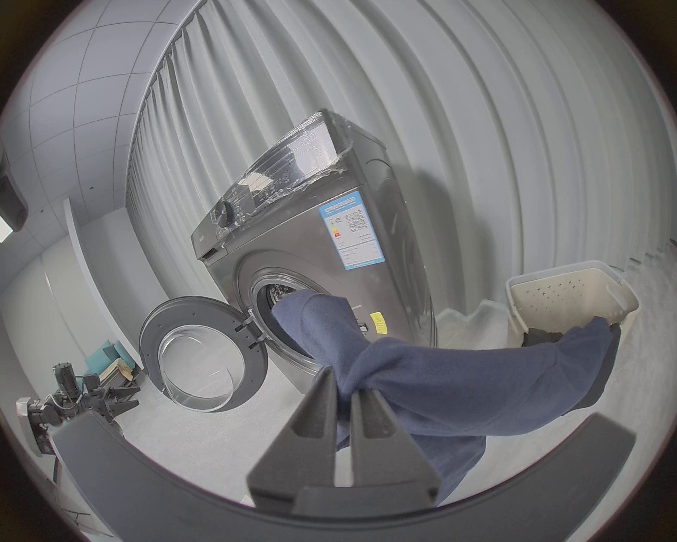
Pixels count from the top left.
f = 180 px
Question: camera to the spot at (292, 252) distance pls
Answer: That's 33.9 centimetres.

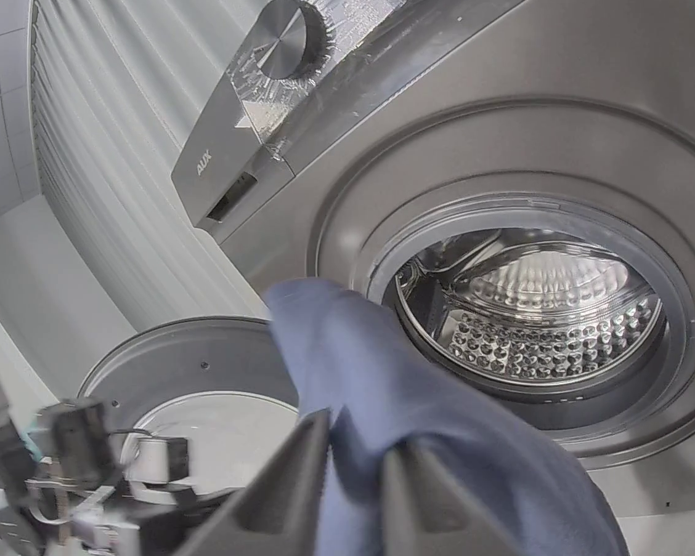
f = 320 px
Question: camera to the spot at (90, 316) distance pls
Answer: That's 302.9 centimetres.

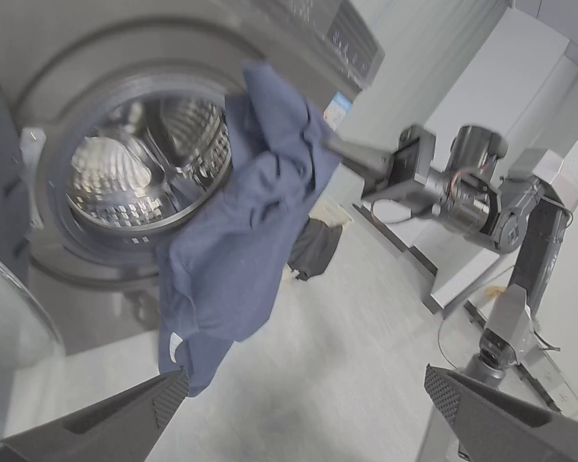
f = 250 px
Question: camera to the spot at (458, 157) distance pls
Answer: That's 25.7 centimetres.

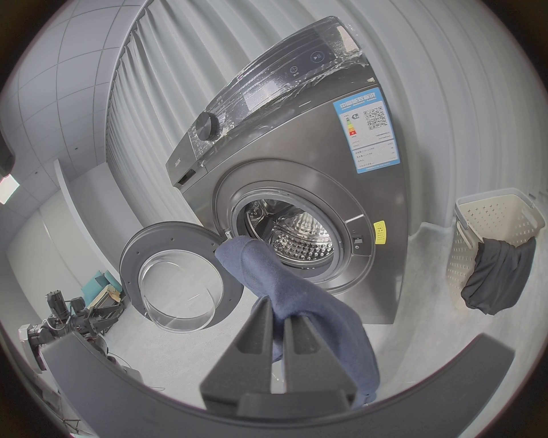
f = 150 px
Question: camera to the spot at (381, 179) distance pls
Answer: That's 19.3 centimetres.

